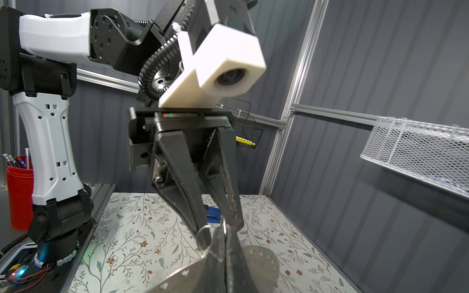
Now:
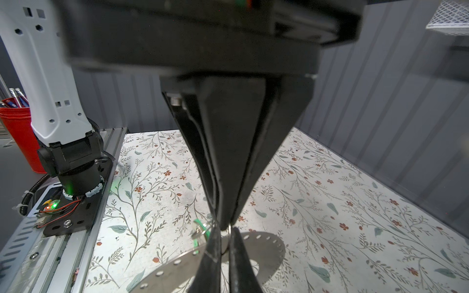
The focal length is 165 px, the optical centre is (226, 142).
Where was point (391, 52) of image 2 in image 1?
[345, 160]
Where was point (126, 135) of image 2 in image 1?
[113, 194]
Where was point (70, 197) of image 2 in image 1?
[40, 264]
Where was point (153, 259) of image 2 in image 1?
out of view
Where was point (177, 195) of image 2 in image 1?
[148, 272]
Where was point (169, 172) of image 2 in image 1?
[146, 243]
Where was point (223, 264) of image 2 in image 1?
moved
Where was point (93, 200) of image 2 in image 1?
[62, 270]
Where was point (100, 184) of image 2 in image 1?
[74, 252]
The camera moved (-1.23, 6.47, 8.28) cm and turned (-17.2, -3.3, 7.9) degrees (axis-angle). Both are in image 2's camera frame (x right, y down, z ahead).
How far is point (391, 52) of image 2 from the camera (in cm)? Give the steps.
Match in image 1: (345, 160)
Lens distortion: small, but non-square pixels can throw off triangulation
Depth by eye ~ 46.1 cm
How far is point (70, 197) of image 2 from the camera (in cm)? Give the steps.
Match in image 1: (40, 264)
Lens distortion: small, but non-square pixels can throw off triangulation
Depth by eye ~ 33.3 cm
